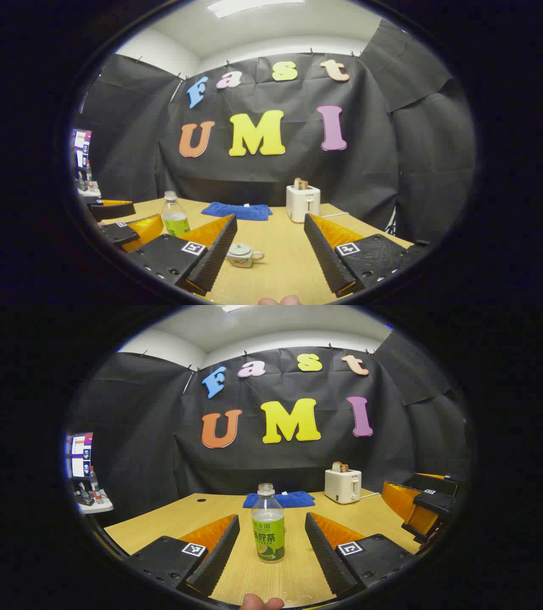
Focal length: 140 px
How far is the white toaster @ (343,486) from where the picture was taken?
=> 513 mm.
How far is point (311,495) from where the picture was taken?
=> 704 mm.
How far is the desk @ (178,516) from where the picture was taken?
=> 398 mm.
